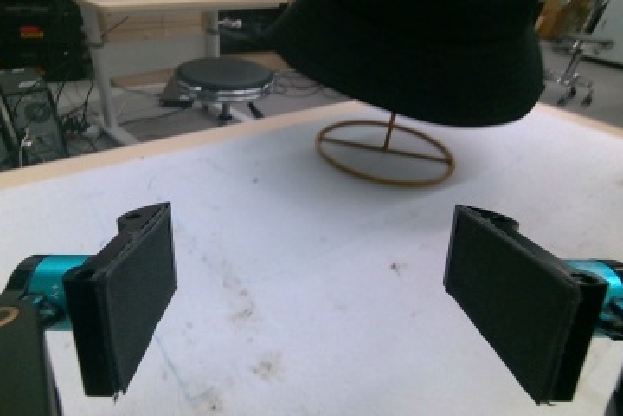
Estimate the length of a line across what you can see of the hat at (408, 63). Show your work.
True size ≈ 22.4 cm
Opposite edges: (288, 63), (542, 63)
Size in pixels = 542 - 288 = 254 px
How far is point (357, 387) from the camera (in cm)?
20.3
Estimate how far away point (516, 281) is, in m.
0.075
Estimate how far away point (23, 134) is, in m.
1.368
